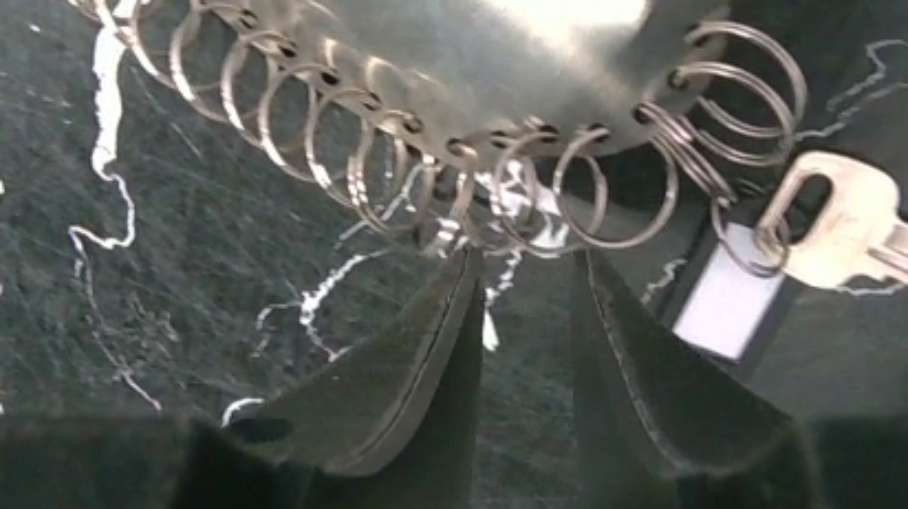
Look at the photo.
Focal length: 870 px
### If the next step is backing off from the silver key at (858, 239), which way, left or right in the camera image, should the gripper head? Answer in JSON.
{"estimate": "left"}

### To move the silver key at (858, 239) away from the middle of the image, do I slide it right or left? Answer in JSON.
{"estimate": "right"}

